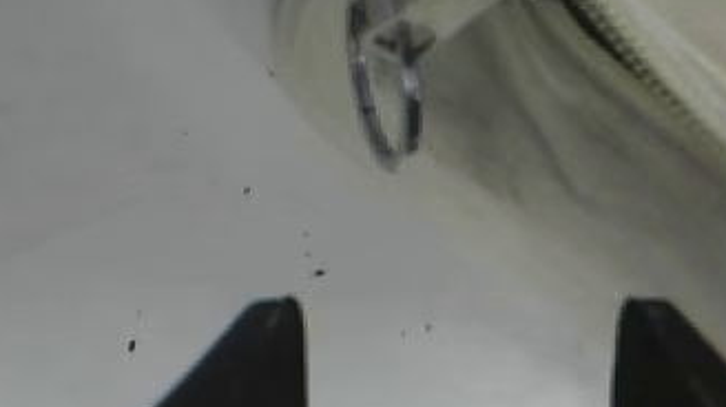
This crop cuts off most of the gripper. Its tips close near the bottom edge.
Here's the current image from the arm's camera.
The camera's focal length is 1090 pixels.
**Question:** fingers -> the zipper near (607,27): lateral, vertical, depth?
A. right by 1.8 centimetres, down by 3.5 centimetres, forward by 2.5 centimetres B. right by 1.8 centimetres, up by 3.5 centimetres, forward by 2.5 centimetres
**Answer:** B

